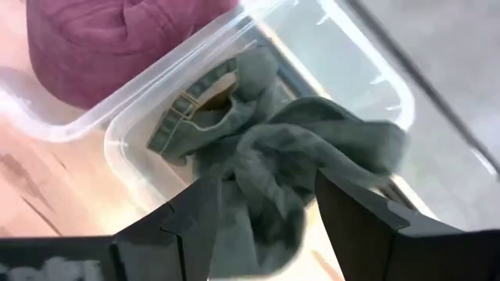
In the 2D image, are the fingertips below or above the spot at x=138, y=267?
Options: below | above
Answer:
above
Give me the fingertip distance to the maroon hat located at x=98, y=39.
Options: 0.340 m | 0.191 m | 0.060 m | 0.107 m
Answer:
0.191 m
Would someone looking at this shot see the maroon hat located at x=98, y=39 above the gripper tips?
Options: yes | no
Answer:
yes
